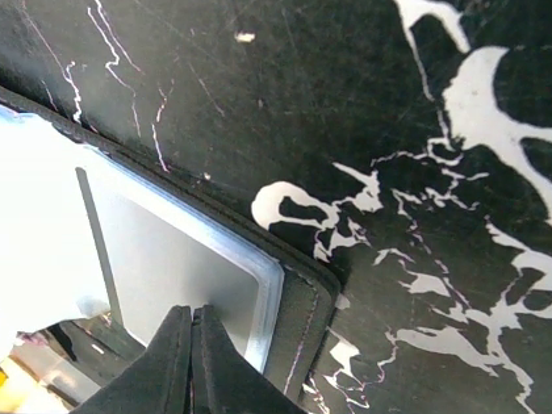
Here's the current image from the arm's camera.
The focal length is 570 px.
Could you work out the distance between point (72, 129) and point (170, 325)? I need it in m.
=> 0.051 m
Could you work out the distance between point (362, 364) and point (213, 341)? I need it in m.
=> 0.043 m
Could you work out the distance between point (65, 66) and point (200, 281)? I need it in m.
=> 0.058 m
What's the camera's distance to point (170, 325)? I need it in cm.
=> 12.1 cm
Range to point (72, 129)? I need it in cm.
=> 13.0 cm
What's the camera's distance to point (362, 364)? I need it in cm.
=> 13.7 cm
